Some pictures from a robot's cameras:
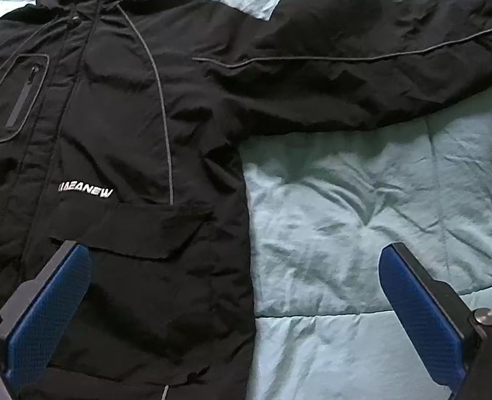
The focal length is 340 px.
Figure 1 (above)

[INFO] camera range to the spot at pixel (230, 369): 30.0 cm
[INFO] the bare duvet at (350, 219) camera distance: 37.6 cm
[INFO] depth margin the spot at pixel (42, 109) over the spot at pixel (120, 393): 13.0 cm
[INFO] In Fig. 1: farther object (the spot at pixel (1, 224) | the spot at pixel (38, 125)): the spot at pixel (38, 125)
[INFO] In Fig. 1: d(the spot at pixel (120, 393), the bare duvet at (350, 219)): 30.5 cm
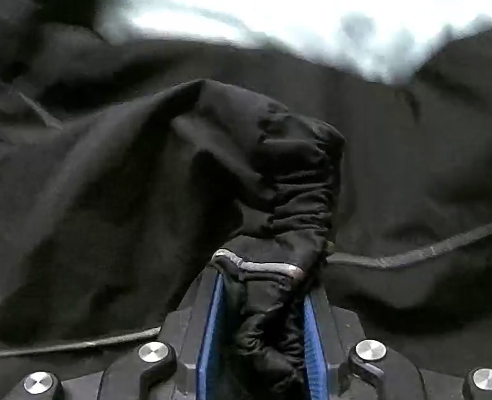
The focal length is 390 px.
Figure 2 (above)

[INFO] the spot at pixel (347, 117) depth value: 23.1 cm
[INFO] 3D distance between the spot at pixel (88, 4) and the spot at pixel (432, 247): 29.6 cm
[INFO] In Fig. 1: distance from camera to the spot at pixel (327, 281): 35.3 cm
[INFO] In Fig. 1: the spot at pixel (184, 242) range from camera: 35.0 cm
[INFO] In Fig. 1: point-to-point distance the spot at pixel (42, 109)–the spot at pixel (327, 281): 43.0 cm
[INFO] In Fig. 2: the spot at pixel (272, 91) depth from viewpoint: 23.0 cm
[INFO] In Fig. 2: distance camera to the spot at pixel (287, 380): 10.6 cm
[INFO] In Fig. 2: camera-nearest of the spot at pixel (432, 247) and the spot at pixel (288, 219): the spot at pixel (288, 219)
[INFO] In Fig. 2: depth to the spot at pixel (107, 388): 6.7 cm
